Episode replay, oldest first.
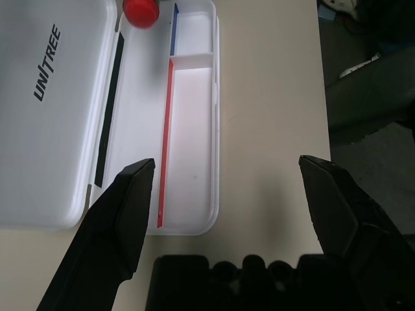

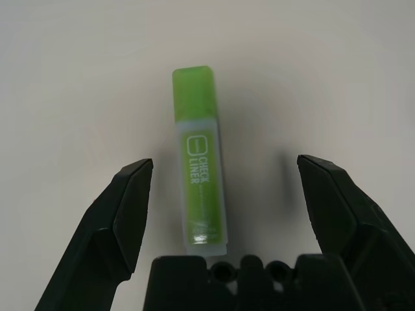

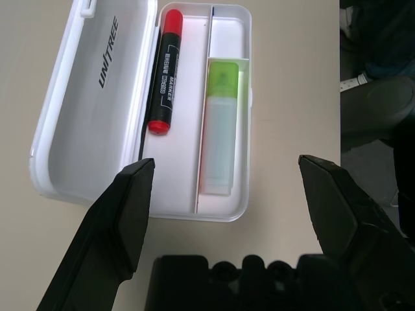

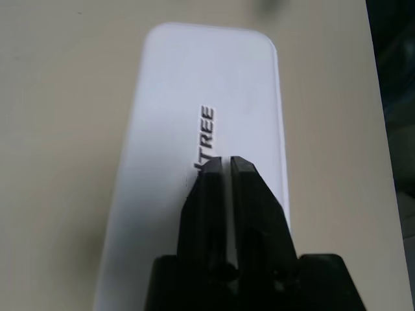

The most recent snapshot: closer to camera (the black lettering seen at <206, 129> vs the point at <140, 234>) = point at <140, 234>
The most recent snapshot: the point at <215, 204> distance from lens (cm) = 9.0
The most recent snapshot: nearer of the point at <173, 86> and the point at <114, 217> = point at <114, 217>
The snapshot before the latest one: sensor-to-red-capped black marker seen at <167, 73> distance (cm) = 21.0
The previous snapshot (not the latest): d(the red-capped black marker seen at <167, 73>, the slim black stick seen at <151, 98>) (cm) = 2.5
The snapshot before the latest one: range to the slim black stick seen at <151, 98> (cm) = 20.6
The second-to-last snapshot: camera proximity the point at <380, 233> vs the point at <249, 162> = point at <380, 233>
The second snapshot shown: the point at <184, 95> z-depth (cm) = 15.6
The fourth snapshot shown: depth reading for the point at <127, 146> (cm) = 13.2
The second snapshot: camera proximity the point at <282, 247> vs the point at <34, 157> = point at <282, 247>
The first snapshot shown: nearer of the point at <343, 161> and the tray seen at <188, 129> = tray seen at <188, 129>
